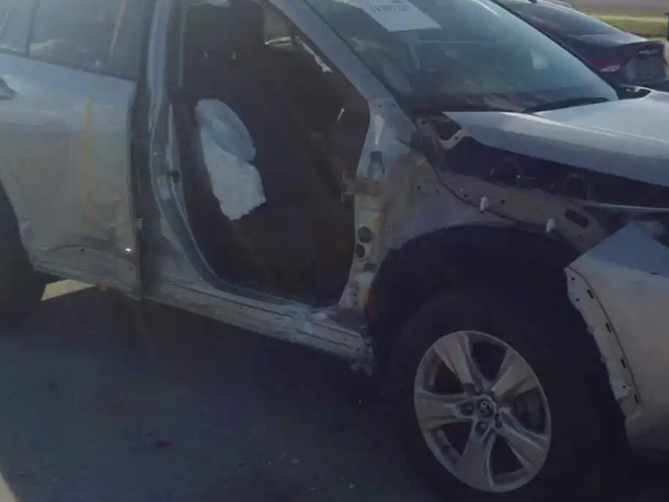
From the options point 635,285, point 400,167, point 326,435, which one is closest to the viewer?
point 635,285

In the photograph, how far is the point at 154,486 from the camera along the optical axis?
3.97m

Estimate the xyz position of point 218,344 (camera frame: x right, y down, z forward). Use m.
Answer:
(-0.55, 0.45, 5.38)

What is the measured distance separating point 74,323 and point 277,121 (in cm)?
165

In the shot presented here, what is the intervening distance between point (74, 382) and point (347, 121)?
66.1 inches

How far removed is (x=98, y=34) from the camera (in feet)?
15.9

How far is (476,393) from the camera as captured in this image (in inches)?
138

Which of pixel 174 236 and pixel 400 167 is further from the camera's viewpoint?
pixel 174 236

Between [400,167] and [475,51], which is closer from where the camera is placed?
[400,167]

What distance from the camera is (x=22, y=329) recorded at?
221 inches

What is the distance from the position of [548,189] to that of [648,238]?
1.18 feet

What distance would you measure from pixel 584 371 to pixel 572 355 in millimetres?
61

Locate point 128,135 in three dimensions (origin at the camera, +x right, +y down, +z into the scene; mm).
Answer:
(-831, -470, 4539)

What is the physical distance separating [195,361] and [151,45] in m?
1.49

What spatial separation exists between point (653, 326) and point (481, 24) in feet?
6.90

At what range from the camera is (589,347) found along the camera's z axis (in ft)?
10.6

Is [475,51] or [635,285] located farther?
[475,51]

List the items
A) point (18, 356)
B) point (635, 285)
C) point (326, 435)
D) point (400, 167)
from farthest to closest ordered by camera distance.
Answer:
point (18, 356), point (326, 435), point (400, 167), point (635, 285)

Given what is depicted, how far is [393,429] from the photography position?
382 centimetres

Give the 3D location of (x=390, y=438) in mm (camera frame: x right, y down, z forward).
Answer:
(221, 729, 4322)

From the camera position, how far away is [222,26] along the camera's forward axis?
4.89m

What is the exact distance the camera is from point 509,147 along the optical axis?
348cm

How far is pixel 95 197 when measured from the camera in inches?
187
